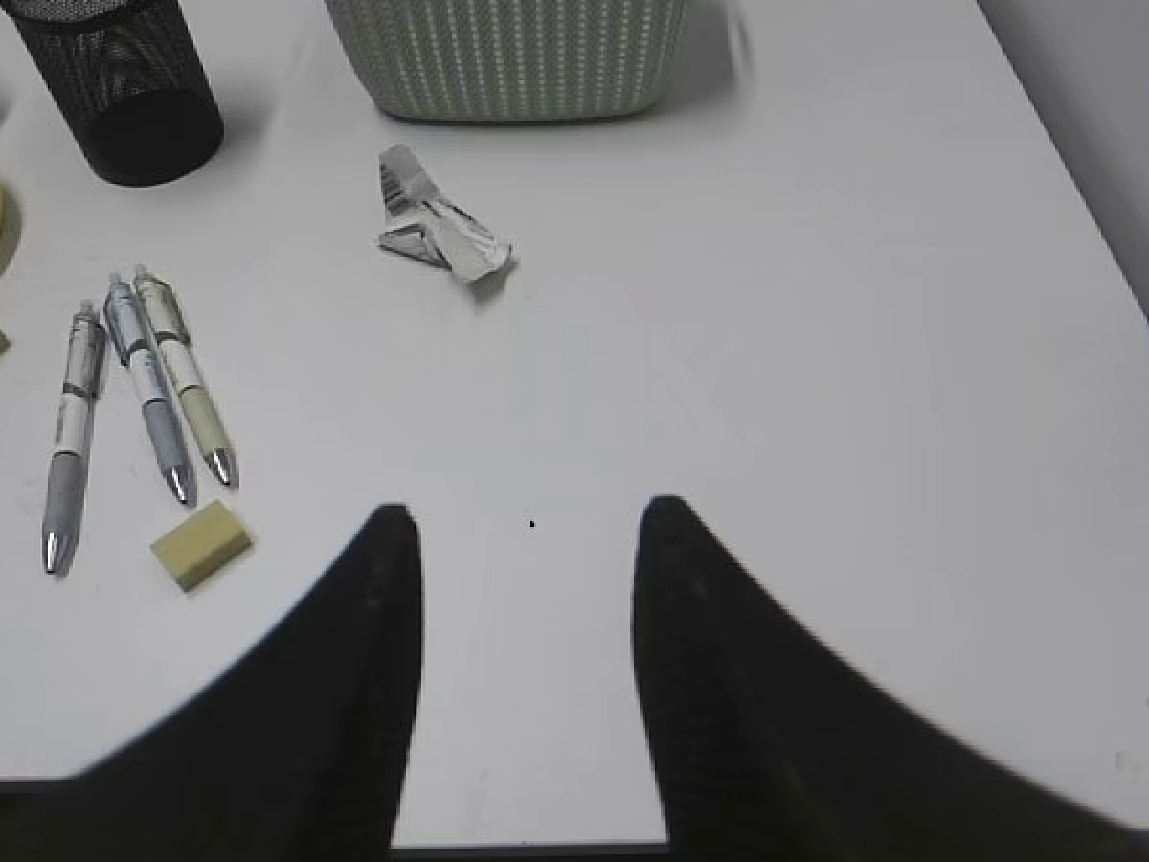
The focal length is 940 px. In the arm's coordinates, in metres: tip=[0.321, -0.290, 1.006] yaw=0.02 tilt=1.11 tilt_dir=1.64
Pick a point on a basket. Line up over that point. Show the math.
Basket: at (452, 37)
Going straight down, the gripper lands: below the picture
Gap right in the picture ≈ -0.046 m
Gap up in the picture ≈ 0.363 m
Picture right, in the arm's axes = (cos(yaw), sin(yaw)) = (cos(0.02), sin(0.02)) = (1.000, 0.020)
Picture up, in the arm's axes = (-sin(yaw), cos(yaw)) = (-0.020, 1.000)
Move = gap right · picture right + gap up · picture up = -0.046 · (1.000, 0.020) + 0.363 · (-0.020, 1.000) = (-0.053, 0.362) m
Target = tip + move = (0.321, -0.290) + (-0.053, 0.362) = (0.268, 0.072) m
Distance to move = √((-0.053)² + 0.362²) = 0.366 m
Lined up to begin with (within 0.02 m)? 0.366 ≥ 0.02, so no
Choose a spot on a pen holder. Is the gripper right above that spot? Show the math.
Pen holder: at (100, 18)
Going straight down, the gripper lands: below the picture
Gap right in the picture ≈ -0.199 m
Gap up in the picture ≈ 0.342 m
Picture right, in the arm's axes = (cos(yaw), sin(yaw)) = (cos(0.02), sin(0.02)) = (1.000, 0.020)
Picture up, in the arm's axes = (-sin(yaw), cos(yaw)) = (-0.020, 1.000)
Move = gap right · picture right + gap up · picture up = -0.199 · (1.000, 0.020) + 0.342 · (-0.020, 1.000) = (-0.206, 0.338) m
Target = tip + move = (0.321, -0.290) + (-0.206, 0.338) = (0.115, 0.048) m
Distance to move = √((-0.206)² + 0.338²) = 0.396 m
Lined up (within 0.02 m)? 0.396 ≥ 0.02, so no
